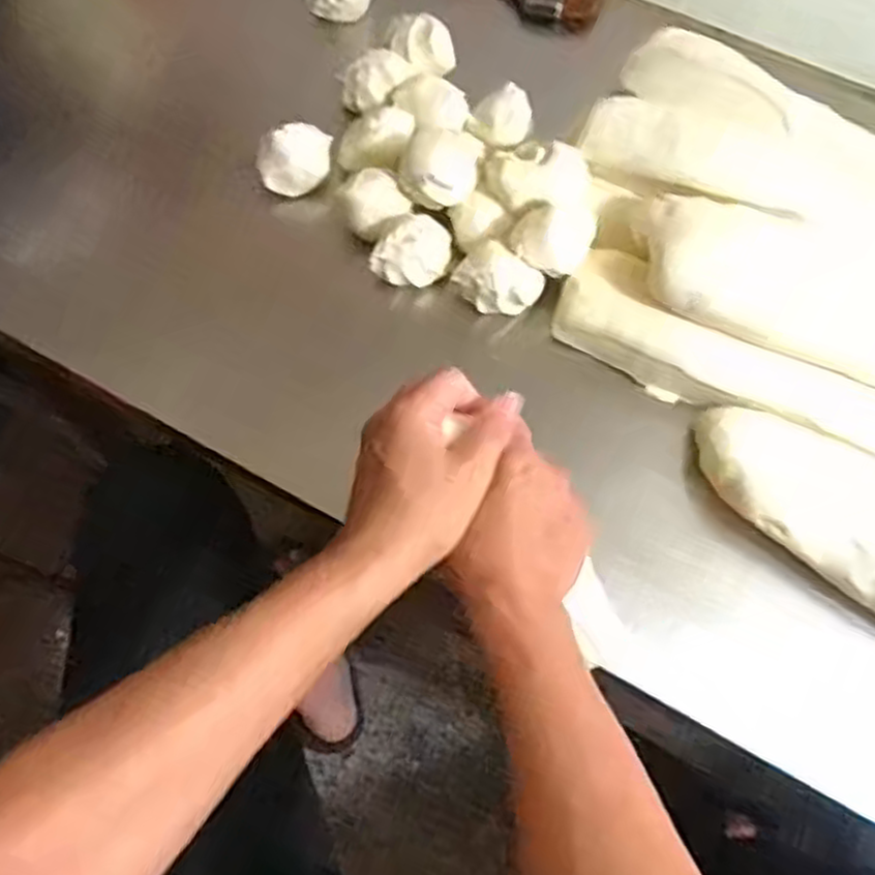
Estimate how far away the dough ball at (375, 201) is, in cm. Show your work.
Edges: (347, 222), (396, 181)
Physical span: about 5.2 cm
Span in the image = sqrt((396 - 347)^2 + (222 - 181)^2) = 64 px
Focal length: about 790 px
Depth = focal length * physical span / span in the image = 790 * 5.2 / 64 = 64.2 cm
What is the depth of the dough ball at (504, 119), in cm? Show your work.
Edges: (507, 82), (507, 148)
Physical span: about 5.7 cm
Span in the image = 148 - 82 = 66 px
Depth = focal length * physical span / span in the image = 790 * 5.7 / 66 = 68.2 cm
